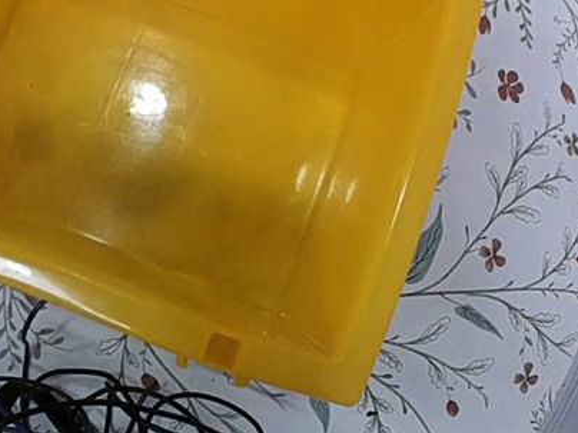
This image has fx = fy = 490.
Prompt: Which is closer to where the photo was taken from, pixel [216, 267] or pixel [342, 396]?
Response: pixel [342, 396]

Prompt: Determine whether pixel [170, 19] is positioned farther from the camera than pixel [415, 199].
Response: yes

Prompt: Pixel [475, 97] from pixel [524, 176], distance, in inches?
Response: 1.7 inches

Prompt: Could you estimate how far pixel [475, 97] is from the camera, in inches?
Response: 8.1 inches

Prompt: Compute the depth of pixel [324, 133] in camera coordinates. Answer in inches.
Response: 7.4 inches

